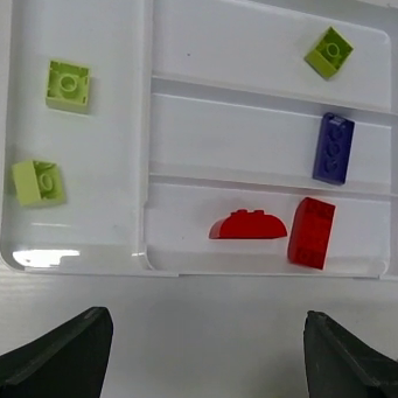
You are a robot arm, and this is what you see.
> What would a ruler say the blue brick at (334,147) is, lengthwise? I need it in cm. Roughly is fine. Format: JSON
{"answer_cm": 7}
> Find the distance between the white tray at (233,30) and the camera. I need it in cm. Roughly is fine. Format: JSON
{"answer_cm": 42}
